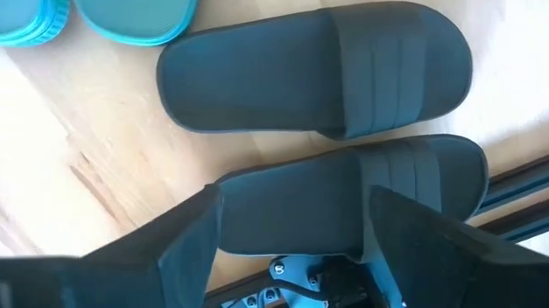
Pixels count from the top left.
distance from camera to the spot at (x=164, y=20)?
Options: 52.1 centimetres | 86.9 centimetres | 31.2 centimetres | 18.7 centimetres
18.7 centimetres
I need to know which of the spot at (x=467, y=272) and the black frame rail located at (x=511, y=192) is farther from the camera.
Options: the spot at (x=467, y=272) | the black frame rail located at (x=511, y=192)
the black frame rail located at (x=511, y=192)
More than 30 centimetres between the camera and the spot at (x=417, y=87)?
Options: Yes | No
No
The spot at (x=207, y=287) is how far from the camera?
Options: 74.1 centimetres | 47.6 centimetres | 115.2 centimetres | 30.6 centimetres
30.6 centimetres
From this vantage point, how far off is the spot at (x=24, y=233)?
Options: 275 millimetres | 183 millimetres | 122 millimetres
275 millimetres
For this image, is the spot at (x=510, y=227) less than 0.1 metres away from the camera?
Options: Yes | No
No
